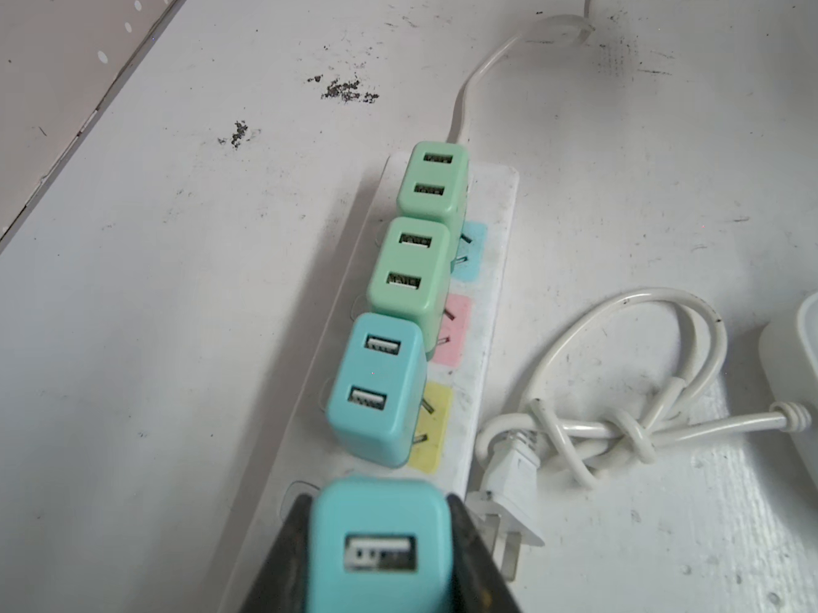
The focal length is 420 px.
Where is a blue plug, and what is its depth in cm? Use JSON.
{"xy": [377, 559], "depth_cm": 7.2}
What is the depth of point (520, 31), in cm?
33.8
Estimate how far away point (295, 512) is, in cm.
8.5
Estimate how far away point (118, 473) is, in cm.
21.0
